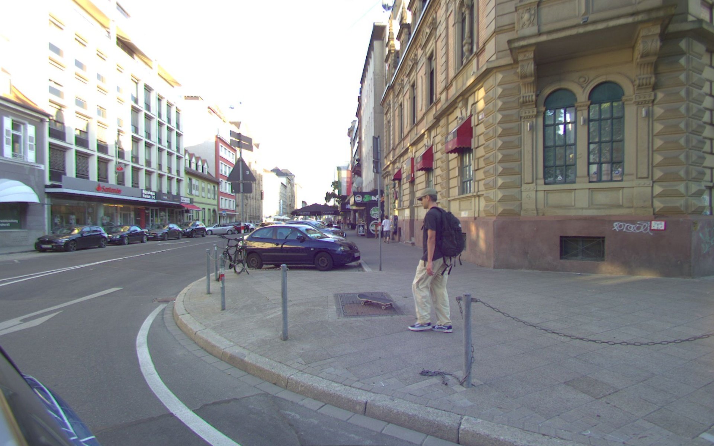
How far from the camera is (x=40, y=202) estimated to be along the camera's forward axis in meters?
24.3

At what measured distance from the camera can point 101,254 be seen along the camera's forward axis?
63.9 ft

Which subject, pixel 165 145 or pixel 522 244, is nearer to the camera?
pixel 522 244

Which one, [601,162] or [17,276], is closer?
[601,162]

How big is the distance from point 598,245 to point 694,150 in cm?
264

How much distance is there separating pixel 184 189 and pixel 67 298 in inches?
1740

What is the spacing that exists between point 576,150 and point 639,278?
3024mm

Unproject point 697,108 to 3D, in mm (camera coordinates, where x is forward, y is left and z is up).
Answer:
(7552, -7046, 2247)

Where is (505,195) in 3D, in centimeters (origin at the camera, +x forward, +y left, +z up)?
(924, -385, 64)

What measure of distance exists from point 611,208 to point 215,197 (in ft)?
199

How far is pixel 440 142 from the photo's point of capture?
13.8 meters

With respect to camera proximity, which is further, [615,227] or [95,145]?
[95,145]

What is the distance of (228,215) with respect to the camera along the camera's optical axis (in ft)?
222

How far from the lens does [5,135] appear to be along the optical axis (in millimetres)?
21548

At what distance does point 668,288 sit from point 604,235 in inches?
75.2

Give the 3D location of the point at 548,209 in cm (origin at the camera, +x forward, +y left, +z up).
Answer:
(889, -471, 28)

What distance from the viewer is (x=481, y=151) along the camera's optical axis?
34.9 feet

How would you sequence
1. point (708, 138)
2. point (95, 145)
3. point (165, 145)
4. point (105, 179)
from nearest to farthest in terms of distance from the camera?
1. point (708, 138)
2. point (95, 145)
3. point (105, 179)
4. point (165, 145)

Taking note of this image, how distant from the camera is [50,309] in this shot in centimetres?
694

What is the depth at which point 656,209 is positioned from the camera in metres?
7.87

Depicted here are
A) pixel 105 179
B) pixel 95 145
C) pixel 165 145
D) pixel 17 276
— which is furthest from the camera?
pixel 165 145

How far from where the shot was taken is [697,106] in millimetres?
7606

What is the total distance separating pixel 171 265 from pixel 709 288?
15.1m
